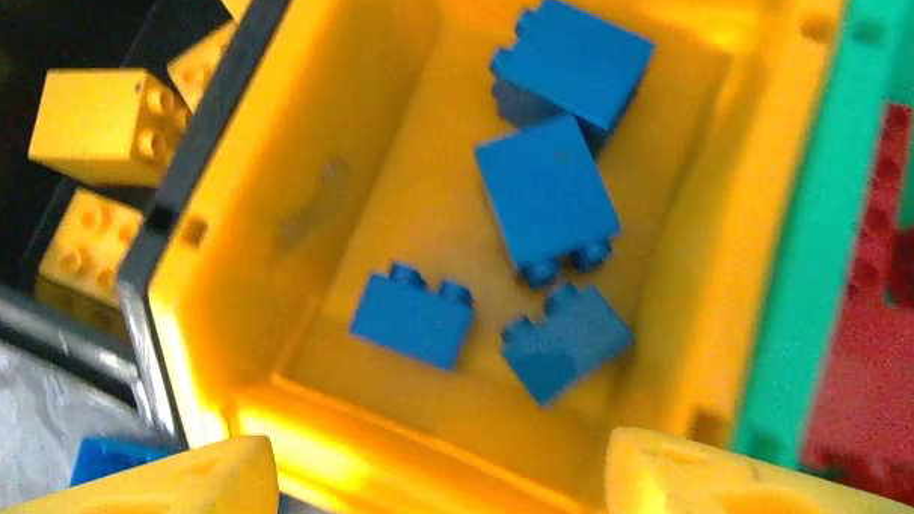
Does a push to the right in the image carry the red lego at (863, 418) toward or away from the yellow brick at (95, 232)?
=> away from
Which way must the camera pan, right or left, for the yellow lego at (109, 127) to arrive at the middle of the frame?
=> left
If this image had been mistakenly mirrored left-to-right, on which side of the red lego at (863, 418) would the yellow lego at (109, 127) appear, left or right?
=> right
